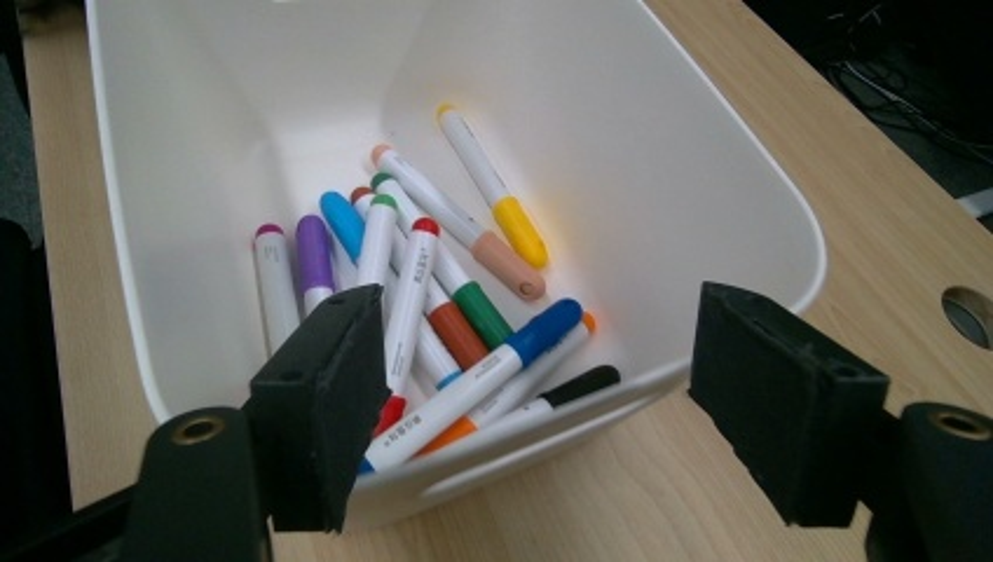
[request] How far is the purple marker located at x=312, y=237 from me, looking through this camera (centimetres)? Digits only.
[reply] 26.5
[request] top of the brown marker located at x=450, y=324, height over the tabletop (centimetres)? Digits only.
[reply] 2.4
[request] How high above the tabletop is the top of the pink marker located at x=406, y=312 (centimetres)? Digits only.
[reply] 3.2
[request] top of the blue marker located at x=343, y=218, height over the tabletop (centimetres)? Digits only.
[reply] 2.4
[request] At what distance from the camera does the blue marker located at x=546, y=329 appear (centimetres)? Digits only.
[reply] 25.1
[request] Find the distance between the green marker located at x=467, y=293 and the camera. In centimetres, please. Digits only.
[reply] 25.7
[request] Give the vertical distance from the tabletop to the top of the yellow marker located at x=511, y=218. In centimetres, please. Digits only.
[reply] 2.1
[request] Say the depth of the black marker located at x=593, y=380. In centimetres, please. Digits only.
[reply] 25.2
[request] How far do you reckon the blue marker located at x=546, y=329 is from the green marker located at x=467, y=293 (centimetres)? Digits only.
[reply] 4.3
